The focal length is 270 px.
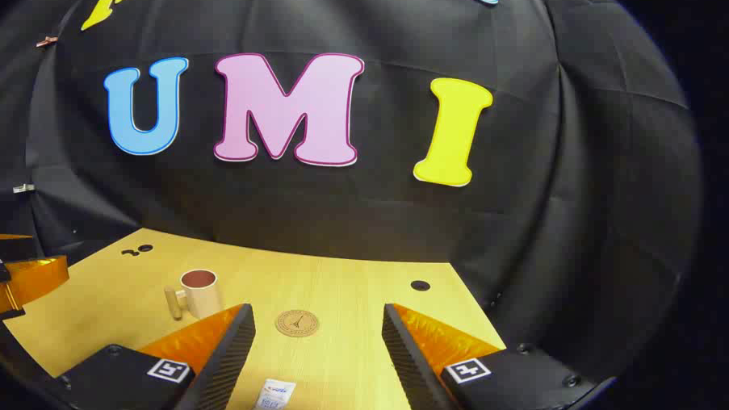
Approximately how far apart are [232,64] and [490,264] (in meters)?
1.000

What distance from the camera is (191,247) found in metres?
0.667

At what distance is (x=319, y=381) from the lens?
1.042 ft

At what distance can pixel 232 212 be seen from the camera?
2.174 ft

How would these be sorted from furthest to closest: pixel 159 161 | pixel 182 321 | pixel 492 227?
pixel 492 227 → pixel 159 161 → pixel 182 321

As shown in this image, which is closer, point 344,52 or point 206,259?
point 344,52

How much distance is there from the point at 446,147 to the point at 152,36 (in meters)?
0.876

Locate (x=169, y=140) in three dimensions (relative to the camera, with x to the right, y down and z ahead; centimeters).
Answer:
(-51.6, -19.8, 52.7)

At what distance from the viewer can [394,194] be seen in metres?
0.671

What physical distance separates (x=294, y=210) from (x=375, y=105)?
1.218 ft

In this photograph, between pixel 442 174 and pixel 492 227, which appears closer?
pixel 442 174

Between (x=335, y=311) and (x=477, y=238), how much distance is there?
0.490m

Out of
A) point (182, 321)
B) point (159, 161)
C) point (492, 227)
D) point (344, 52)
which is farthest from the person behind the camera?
point (492, 227)

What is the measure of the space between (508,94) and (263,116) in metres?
0.642

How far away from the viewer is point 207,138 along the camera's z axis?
0.552m

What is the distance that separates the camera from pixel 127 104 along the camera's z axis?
446 mm

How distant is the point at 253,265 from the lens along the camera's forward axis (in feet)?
2.129

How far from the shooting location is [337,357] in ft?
1.246

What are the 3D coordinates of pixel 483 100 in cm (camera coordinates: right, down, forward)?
(31.9, -29.2, 56.4)

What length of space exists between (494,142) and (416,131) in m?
0.225

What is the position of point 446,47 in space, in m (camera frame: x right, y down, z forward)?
(0.223, -0.428, 0.504)

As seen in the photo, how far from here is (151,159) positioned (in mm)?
551

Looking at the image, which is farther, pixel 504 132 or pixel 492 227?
pixel 492 227
